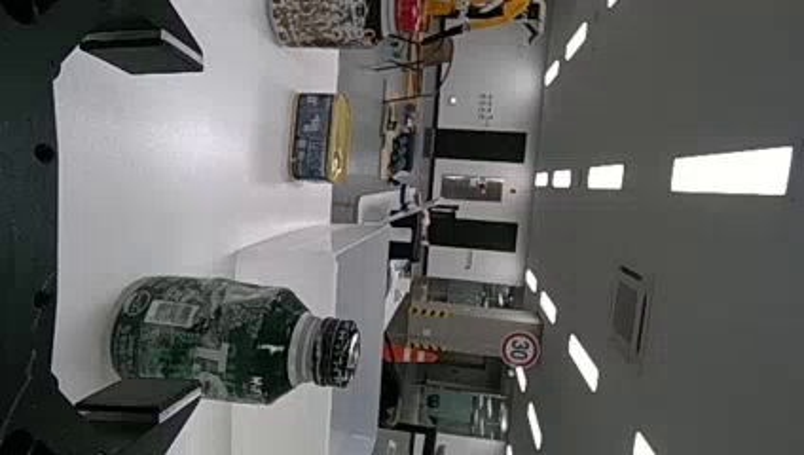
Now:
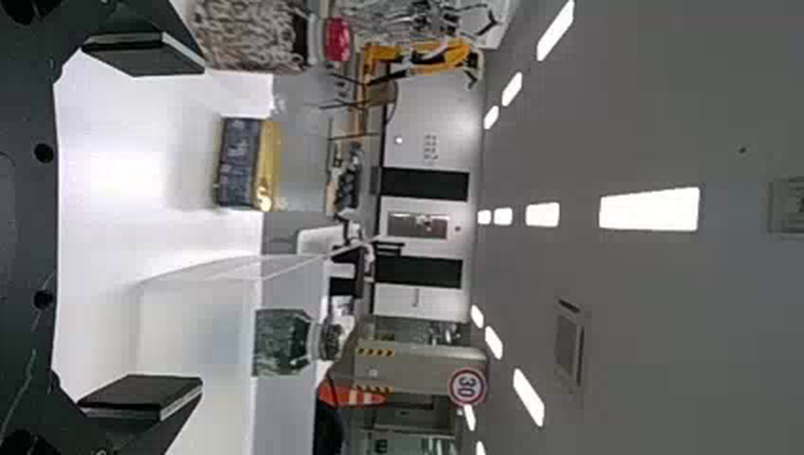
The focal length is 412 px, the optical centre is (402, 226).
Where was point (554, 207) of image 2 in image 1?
[619, 169]
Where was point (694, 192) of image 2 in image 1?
[787, 152]
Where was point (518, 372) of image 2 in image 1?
[573, 337]
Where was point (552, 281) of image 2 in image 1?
[614, 247]
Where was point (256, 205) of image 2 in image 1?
[330, 178]
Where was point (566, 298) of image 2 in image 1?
[628, 265]
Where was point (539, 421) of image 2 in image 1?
[593, 387]
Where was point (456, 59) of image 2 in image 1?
[515, 11]
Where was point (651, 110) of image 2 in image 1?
[741, 59]
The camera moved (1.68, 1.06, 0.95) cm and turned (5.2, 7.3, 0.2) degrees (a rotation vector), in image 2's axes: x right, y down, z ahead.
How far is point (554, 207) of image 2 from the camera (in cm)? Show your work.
In image 1: (619, 169)
Lens distortion: small
With the camera's turn undone = (619, 169) rotated by (-5.2, -7.3, -0.2) degrees = (554, 208)
Parallax in y = 208 - 207 = 1 px, too small to triangulate
Depth ≈ 521.3 cm
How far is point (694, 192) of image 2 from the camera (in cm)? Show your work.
In image 1: (787, 152)
Lens distortion: small
With the camera's turn undone = (787, 152) rotated by (-5.2, -7.3, -0.2) degrees = (695, 194)
Parallax in y = 194 - 192 = 2 px, too small to triangulate
Depth ≈ 249.6 cm
